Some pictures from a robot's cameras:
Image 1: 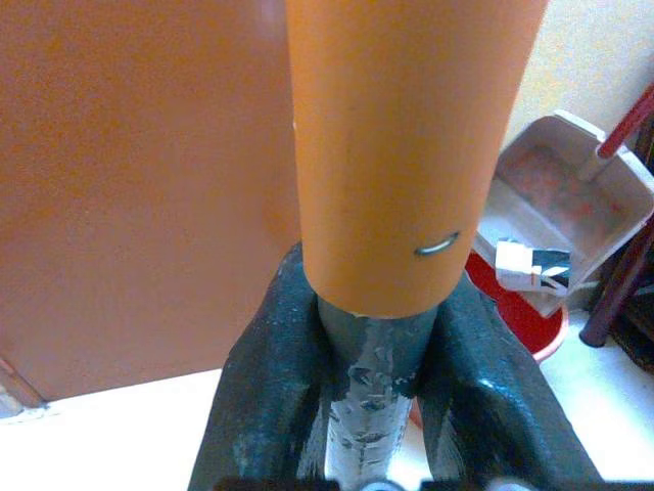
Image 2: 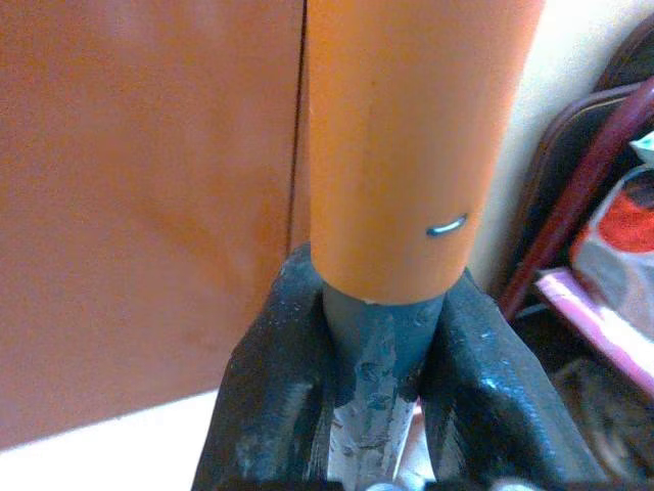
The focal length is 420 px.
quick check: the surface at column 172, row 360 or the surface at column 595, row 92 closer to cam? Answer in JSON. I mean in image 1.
{"value": "surface at column 595, row 92"}

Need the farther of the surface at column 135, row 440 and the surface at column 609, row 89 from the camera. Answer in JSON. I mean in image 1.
{"value": "surface at column 135, row 440"}

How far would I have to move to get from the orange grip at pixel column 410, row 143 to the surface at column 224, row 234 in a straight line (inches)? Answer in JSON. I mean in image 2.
{"value_in": 23}

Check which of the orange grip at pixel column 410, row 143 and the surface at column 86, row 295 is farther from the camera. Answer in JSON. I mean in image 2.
{"value": "surface at column 86, row 295"}

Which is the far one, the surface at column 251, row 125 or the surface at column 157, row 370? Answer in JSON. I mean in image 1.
{"value": "surface at column 157, row 370"}

